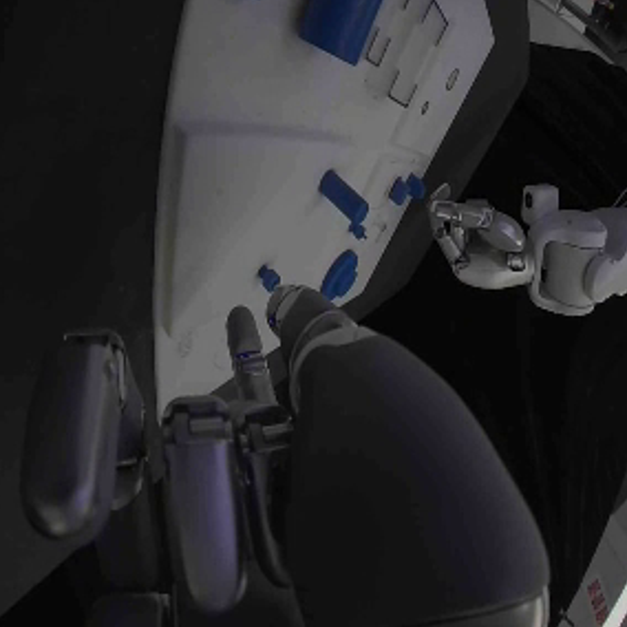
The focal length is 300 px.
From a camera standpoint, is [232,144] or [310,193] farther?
[310,193]

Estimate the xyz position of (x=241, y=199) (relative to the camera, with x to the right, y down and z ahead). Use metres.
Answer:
(-0.041, -0.053, 0.165)

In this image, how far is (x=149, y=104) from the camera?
114 mm

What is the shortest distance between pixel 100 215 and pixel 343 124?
16.9 centimetres

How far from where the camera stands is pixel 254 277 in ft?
0.711

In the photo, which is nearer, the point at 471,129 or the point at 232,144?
the point at 232,144

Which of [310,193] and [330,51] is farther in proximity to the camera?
[310,193]

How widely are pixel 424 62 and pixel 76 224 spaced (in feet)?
0.888

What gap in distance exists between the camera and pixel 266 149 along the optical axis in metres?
0.156

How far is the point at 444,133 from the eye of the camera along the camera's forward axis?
1.194 ft

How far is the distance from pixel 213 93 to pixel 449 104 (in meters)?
0.299

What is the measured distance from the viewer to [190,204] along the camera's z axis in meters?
0.139

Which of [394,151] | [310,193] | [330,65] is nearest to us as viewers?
[330,65]

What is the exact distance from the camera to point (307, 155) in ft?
0.608

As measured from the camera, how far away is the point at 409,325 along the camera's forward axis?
90.6cm

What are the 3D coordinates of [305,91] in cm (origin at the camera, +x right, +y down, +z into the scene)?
(-0.5, -10.9, 16.7)

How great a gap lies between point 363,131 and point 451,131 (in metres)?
0.241

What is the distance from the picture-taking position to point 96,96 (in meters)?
0.094

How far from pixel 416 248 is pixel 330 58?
59.6 centimetres

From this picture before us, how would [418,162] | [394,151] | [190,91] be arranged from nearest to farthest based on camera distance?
[190,91] → [394,151] → [418,162]

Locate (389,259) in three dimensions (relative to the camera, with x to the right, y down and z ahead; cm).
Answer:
(14.7, -8.6, 56.9)

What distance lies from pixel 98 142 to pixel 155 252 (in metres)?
0.064

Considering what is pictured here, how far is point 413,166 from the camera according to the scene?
34.6cm
